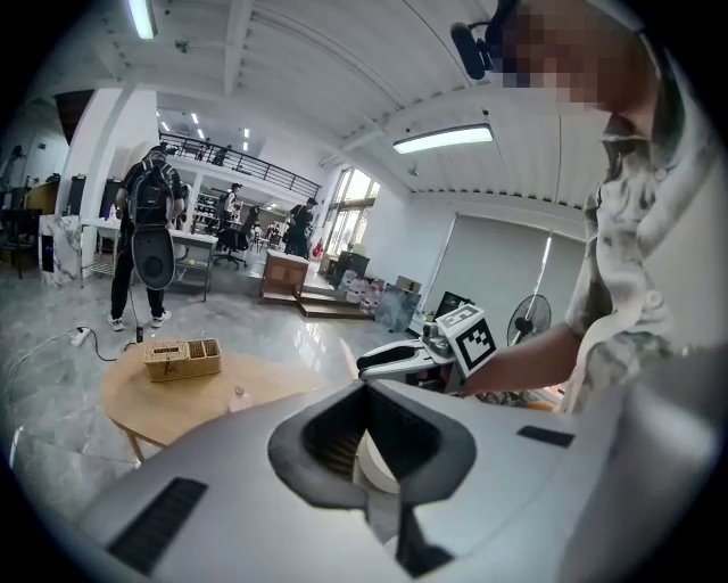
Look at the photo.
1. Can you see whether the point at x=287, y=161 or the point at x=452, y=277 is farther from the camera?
The point at x=287, y=161
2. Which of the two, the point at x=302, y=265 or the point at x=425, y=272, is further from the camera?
The point at x=425, y=272
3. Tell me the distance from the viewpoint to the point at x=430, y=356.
0.22 m
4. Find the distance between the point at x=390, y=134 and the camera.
1.95 m
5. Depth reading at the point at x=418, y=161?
2.37 m
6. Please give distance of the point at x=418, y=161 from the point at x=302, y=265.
2.57 m
